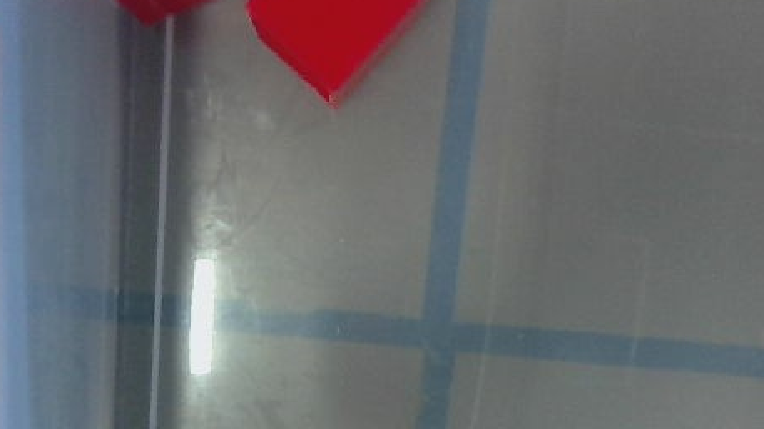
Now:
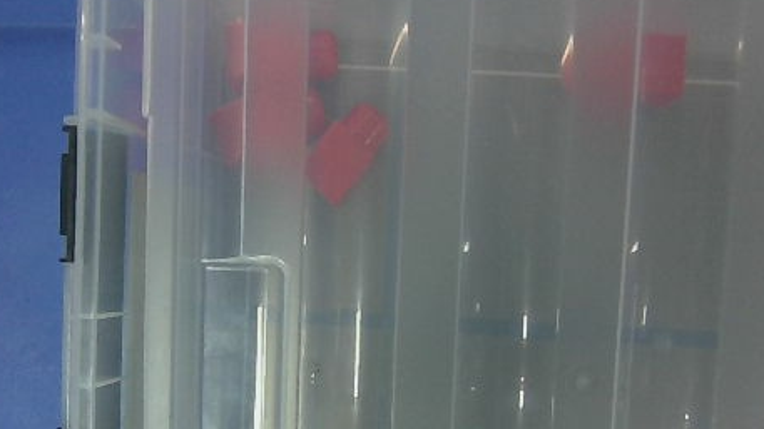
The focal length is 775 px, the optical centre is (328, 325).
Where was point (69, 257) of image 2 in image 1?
out of view
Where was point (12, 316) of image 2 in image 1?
out of view
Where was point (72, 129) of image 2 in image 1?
out of view
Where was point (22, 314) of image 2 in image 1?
out of view
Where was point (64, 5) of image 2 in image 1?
out of view
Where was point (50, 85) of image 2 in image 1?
out of view
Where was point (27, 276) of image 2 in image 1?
out of view
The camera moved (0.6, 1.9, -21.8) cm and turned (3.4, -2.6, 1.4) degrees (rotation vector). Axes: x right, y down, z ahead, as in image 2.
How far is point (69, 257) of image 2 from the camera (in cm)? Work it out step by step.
Match in image 1: out of view, so can't triangulate
Depth by eye ~ 29.8 cm
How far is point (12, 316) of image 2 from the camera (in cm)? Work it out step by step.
Match in image 1: out of view, so can't triangulate
Depth by eye ~ 47.4 cm
